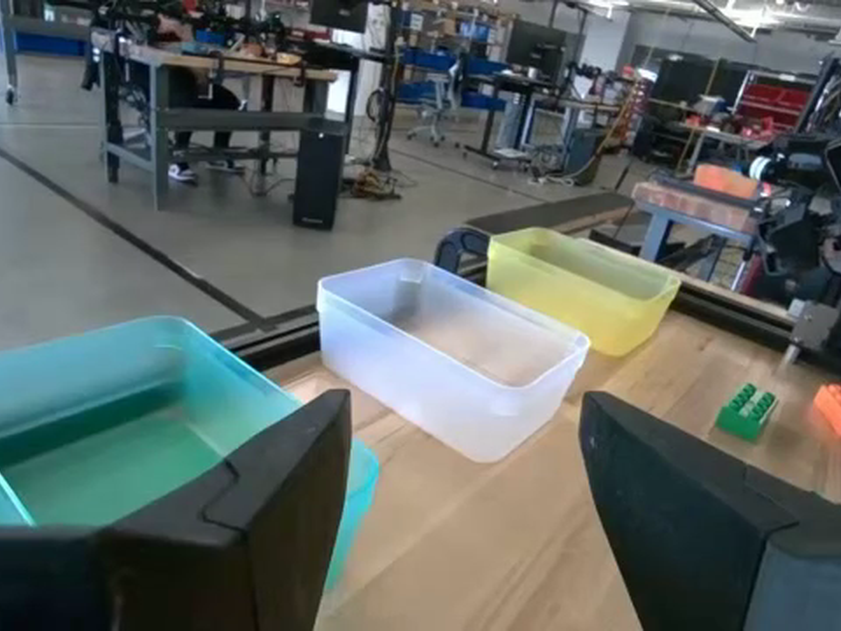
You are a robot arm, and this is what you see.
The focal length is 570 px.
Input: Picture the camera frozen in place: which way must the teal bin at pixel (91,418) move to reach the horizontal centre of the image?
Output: right
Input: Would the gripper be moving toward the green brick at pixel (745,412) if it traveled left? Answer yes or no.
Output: no
